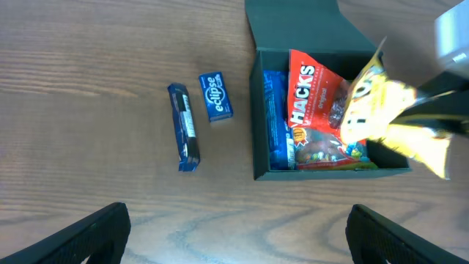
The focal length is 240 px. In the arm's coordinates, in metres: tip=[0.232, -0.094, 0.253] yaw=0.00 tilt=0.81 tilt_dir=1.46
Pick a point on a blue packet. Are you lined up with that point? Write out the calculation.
Blue packet: at (185, 130)
Going straight down, the gripper lands at: (212, 217)
Error right in the picture ~ -0.046 m
Error up in the picture ~ 0.118 m
Picture right, in the arm's axes = (cos(yaw), sin(yaw)) = (cos(0.00), sin(0.00)) = (1.000, 0.000)
Picture up, in the arm's axes = (-sin(yaw), cos(yaw)) = (0.000, 1.000)
Move = error right * picture right + error up * picture up = -0.046 * (1.000, 0.000) + 0.118 * (0.000, 1.000) = (-0.046, 0.118) m
New position = tip + move = (0.232, -0.094) + (-0.046, 0.118) = (0.186, 0.024) m
Length of the move = sqrt((-0.046)**2 + 0.118**2) = 0.127 m
Lined up (within 0.02 m)? 0.127 >= 0.02, so no
